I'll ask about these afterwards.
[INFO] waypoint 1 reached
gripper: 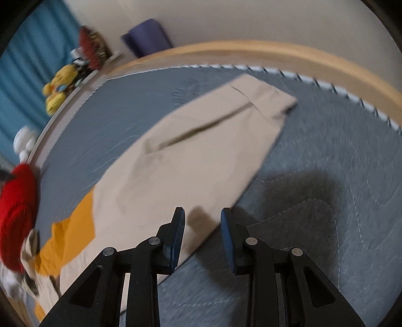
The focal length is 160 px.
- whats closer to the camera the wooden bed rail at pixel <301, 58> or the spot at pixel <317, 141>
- The spot at pixel <317, 141> is nearer the lens.
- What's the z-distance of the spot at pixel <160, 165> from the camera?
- Roughly 18.6 centimetres from the viewpoint.
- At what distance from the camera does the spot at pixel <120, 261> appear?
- Roughly 6.2 centimetres.
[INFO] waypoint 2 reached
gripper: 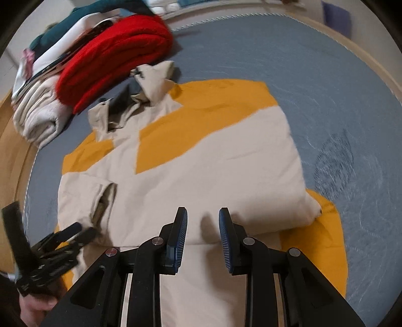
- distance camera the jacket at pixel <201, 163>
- The jacket at pixel <201, 163> sits about 18.9 centimetres away.
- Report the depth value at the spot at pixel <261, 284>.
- Approximately 4.7 centimetres.
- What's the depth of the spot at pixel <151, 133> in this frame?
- 23.9 centimetres or so.
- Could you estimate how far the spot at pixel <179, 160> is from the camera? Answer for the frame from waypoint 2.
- 20.0 centimetres from the camera.
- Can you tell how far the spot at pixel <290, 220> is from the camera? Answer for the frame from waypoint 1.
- It's roughly 11.3 centimetres from the lens.
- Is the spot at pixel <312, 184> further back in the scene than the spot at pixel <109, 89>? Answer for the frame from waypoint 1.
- no
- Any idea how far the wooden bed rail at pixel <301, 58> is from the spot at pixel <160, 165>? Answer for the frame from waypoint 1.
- Just about 27.9 centimetres.
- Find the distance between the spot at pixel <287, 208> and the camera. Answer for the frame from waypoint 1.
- It's 11.9 centimetres away.
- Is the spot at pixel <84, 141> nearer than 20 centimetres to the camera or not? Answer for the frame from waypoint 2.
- no
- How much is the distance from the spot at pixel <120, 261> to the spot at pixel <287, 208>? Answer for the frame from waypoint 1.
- It's about 13.1 centimetres.
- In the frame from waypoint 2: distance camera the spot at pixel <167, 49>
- Its depth is about 43.9 centimetres.
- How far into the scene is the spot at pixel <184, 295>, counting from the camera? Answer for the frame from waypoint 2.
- Estimated at 14.5 centimetres.
